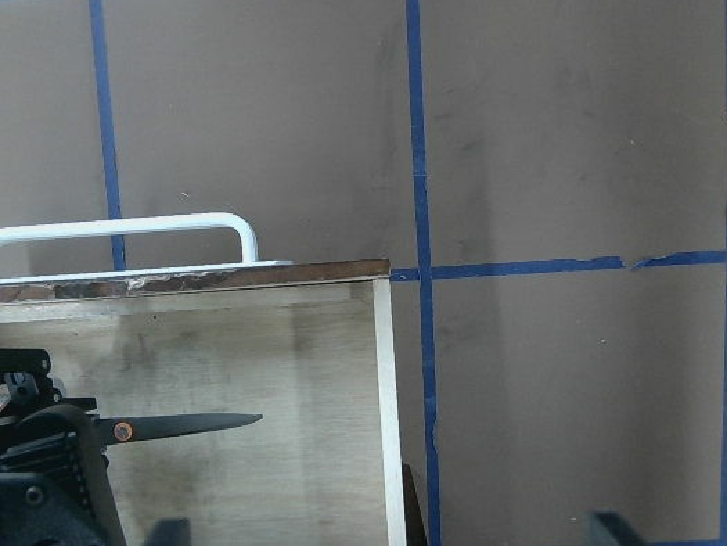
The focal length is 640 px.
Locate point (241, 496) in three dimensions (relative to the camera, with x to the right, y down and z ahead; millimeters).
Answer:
(-78, 143, 404)

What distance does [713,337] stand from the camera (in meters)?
0.513

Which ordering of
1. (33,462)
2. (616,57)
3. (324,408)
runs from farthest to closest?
(616,57) > (324,408) > (33,462)

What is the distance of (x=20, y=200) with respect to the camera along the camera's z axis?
50.6cm

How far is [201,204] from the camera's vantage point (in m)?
0.506

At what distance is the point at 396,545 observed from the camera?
36.3 centimetres

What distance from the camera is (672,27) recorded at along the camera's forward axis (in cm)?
49.2

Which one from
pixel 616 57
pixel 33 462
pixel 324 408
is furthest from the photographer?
pixel 616 57

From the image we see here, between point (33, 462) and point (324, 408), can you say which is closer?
point (33, 462)

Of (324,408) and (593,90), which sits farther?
(593,90)

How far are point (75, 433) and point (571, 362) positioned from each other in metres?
0.392

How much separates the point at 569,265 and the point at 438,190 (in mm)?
119

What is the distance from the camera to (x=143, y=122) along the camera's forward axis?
500 mm

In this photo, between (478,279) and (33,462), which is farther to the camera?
(478,279)

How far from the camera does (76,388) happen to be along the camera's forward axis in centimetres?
40.8

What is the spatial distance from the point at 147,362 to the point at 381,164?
0.755ft

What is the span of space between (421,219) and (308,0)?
0.616 feet

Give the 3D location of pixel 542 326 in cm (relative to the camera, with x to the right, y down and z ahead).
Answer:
(14.2, 4.3, 51.3)

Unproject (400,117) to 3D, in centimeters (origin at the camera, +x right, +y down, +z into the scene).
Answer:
(2.9, -12.0, 49.9)

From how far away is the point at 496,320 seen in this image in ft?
1.684

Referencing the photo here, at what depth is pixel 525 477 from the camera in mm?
525

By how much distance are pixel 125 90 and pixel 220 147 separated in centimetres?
8.6

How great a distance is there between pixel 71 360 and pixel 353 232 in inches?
8.89
